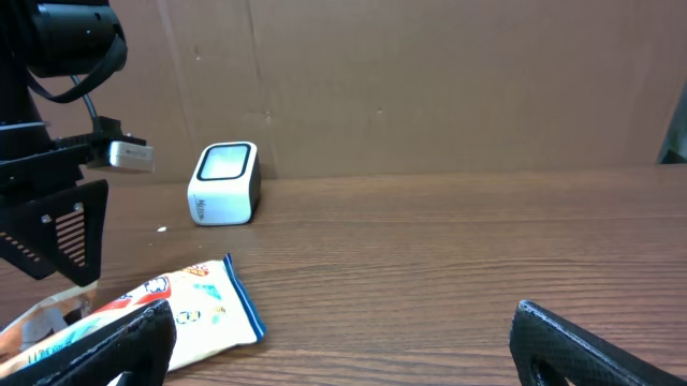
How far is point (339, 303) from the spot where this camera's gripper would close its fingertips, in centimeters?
26.8

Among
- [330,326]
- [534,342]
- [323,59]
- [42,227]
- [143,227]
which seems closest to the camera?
[534,342]

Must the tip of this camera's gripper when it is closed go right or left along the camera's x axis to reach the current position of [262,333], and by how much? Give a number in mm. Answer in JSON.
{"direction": "left", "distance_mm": 69}

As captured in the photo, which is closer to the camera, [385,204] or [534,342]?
[534,342]

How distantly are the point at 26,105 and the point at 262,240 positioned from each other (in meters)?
0.282

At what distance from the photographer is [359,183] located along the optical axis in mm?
613

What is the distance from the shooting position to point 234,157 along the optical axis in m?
0.535

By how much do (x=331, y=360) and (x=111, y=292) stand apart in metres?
0.272

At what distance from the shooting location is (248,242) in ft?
1.520

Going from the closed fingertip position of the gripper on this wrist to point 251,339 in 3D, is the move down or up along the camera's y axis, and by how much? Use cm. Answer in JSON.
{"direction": "down", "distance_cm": 9.4}

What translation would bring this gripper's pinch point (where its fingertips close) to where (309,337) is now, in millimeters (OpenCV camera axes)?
(-28, 97, 221)

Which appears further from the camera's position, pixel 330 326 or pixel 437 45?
pixel 437 45

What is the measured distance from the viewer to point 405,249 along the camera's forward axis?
427 millimetres

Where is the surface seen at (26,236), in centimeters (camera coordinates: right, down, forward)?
(-21.1, 3.0, 23.1)

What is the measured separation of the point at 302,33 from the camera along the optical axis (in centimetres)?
54.7

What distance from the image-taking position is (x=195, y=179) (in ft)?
1.653

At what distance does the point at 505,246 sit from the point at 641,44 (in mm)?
400

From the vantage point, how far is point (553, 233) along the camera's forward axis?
437mm

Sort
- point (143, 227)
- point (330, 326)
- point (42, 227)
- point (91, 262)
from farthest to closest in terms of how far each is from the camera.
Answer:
point (143, 227) → point (330, 326) → point (91, 262) → point (42, 227)

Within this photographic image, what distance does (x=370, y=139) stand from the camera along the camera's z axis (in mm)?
617

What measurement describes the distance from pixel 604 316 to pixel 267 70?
546 millimetres

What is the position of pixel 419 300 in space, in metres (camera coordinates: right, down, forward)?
(0.079, 0.109, 0.348)

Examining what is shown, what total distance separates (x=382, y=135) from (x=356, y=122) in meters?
0.051

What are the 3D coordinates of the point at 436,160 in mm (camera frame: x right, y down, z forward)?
(172, -56, 626)

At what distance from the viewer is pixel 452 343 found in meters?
0.299

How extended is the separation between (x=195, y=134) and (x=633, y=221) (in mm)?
686

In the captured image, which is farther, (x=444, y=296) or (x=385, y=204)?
(x=385, y=204)
